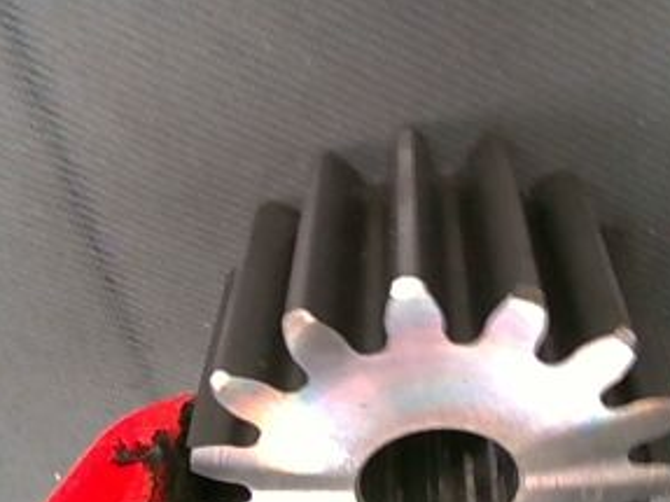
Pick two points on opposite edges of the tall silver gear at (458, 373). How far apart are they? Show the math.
Actual size ≈ 4.5 cm
Edges: (205, 493), (623, 295)
Size in pixels = √((623 - 205)² + (493 - 295)²) = 463 px
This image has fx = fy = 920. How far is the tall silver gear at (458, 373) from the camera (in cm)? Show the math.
Depth = focal length · actual size / size in pixels = 920 · 4.5 / 463 = 8.9 cm
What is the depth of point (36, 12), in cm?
9.2
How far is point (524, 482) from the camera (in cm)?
8.6
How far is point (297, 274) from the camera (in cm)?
8.4
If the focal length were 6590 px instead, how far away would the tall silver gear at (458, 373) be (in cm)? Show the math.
Depth = focal length · actual size / size in pixels = 6590 · 4.5 / 463 = 64.0 cm
